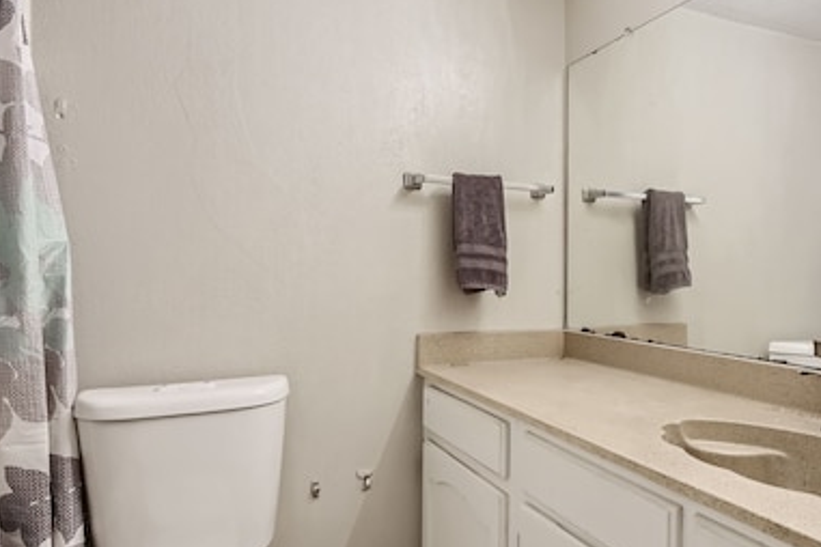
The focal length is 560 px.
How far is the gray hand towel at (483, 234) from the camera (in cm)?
168.7
